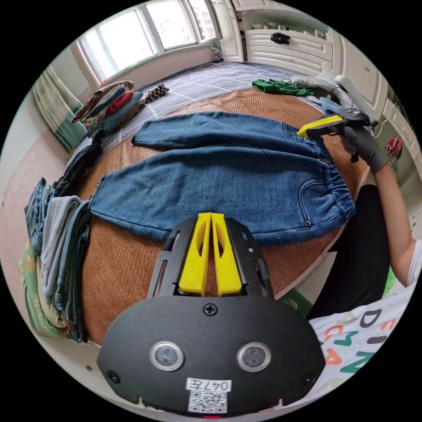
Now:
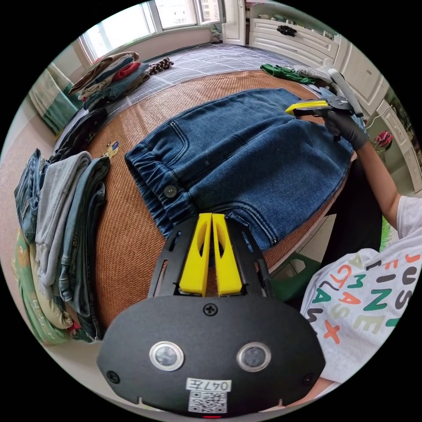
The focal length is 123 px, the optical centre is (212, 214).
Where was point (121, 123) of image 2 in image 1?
[108, 163]
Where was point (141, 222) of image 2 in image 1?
[107, 268]
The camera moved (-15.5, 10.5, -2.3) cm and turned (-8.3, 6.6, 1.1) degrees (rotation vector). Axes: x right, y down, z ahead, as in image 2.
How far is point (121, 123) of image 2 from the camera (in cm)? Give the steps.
Same point in image 1: (108, 163)
Lens distortion: too large to triangulate
Depth ≈ 35.9 cm
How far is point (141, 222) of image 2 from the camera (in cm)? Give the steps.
Same point in image 1: (107, 268)
Lens distortion: too large to triangulate
Depth ≈ 25.5 cm
